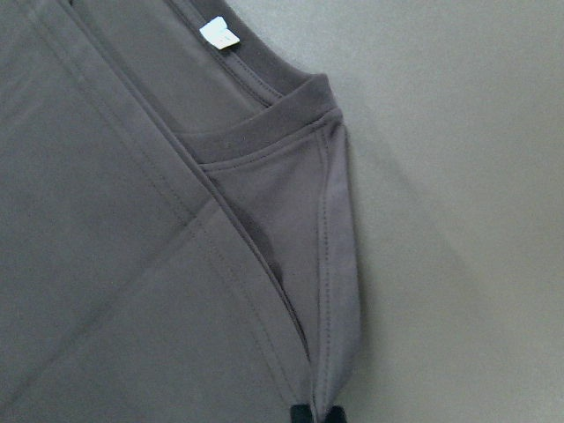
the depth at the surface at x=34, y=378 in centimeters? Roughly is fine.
about 21 centimeters
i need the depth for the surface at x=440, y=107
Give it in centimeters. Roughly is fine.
about 19 centimeters
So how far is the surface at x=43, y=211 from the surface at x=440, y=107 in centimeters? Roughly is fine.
about 21 centimeters
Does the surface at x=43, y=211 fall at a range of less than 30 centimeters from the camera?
yes
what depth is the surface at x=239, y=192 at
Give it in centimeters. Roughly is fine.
about 20 centimeters
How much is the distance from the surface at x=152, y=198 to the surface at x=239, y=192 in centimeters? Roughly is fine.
about 5 centimeters
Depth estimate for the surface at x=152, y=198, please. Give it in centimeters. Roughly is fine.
about 21 centimeters
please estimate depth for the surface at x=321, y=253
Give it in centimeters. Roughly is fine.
about 19 centimeters
